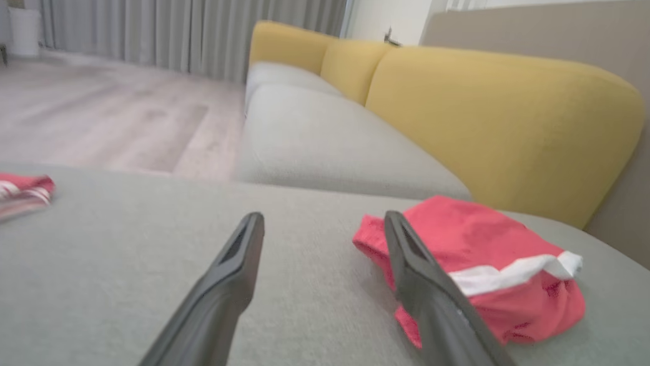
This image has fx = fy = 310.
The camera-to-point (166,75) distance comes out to 114.5 in.
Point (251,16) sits 128.7 in from the camera.
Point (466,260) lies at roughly 10.5 in from the camera.
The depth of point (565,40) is 38.2 in.
